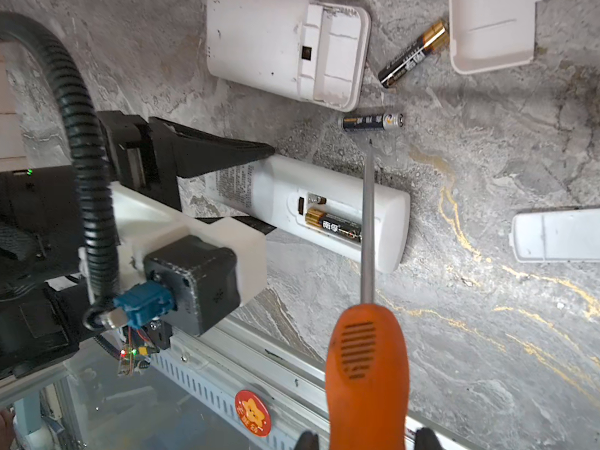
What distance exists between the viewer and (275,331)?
1.107 ft

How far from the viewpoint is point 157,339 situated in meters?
0.474

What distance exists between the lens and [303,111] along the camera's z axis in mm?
260

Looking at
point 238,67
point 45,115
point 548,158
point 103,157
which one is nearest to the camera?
point 103,157

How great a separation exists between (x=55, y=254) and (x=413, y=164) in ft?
0.647

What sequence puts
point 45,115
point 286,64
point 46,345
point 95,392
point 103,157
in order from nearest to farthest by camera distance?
point 103,157 → point 286,64 → point 46,345 → point 45,115 → point 95,392

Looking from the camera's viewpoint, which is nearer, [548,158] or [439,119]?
[548,158]

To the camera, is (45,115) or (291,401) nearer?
(291,401)

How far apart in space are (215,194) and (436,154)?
18.6 centimetres

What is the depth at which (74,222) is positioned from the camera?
0.702 ft

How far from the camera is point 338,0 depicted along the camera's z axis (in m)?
0.225

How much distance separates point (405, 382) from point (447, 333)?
0.512 ft

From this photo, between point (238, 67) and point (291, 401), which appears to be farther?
point (291, 401)

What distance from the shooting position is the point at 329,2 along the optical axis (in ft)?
0.751

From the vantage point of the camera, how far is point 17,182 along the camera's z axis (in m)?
0.210

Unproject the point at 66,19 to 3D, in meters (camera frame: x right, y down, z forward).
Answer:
(-0.242, -0.204, 0.447)

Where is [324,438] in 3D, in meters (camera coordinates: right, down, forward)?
(0.023, 0.180, 0.321)

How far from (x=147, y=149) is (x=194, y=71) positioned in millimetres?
135

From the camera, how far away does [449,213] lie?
205 millimetres

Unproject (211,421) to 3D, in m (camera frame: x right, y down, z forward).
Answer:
(-0.102, 0.222, 0.454)

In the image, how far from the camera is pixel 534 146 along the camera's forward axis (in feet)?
0.551

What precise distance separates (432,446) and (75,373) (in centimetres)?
83.3

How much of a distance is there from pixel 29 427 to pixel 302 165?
96.0cm
